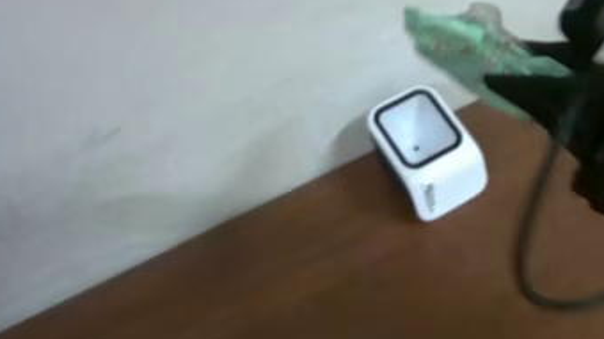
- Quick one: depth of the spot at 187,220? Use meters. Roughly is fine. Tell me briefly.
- Measured from the camera, the spot at 187,220 is 0.69 m away.
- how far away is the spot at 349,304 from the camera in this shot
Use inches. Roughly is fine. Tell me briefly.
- Seen from the camera, the spot at 349,304 lies at a depth of 23 in.
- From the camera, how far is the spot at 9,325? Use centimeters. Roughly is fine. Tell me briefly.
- The z-distance from the camera to the spot at 9,325 is 70 cm.
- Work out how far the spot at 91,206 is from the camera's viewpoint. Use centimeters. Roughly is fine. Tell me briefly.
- The distance from the camera to the spot at 91,206 is 64 cm.
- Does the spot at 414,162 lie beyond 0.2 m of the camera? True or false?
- True.
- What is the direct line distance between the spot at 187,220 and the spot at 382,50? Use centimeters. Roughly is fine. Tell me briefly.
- The 3D distance between the spot at 187,220 and the spot at 382,50 comes to 29 cm.
